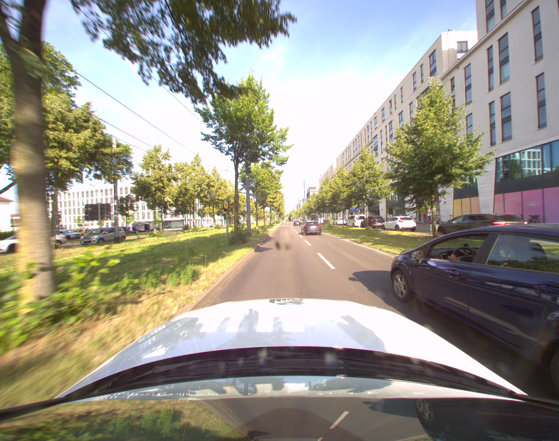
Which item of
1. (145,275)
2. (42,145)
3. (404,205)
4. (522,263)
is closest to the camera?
(522,263)

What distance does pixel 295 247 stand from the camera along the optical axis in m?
12.3

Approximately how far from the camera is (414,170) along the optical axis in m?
11.7

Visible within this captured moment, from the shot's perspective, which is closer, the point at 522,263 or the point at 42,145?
the point at 522,263

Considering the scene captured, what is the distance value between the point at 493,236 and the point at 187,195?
3214cm

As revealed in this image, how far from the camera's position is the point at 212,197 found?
4509cm

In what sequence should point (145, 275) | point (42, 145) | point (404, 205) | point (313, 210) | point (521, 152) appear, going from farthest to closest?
1. point (313, 210)
2. point (521, 152)
3. point (404, 205)
4. point (145, 275)
5. point (42, 145)

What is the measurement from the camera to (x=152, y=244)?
1620 cm

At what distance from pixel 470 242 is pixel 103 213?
34.5 metres

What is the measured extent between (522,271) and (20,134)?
18.3 feet

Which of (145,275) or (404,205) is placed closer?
(145,275)

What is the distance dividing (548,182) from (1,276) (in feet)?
108

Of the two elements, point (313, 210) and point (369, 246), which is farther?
point (313, 210)

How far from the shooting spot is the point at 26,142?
2.41 metres

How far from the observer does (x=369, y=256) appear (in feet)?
28.7

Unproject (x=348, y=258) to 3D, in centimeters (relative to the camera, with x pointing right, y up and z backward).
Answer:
(262, -155, -841)

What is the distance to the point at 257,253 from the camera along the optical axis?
10119 millimetres

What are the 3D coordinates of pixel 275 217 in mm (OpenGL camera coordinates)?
(-2434, 480, -62148)

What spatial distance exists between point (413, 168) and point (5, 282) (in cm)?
1649

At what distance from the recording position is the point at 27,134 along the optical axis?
2.54 m

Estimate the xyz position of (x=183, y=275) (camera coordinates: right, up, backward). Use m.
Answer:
(-2.15, -1.19, -4.51)

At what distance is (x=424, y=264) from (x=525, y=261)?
1.32 metres

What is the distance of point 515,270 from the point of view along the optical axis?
6.98ft
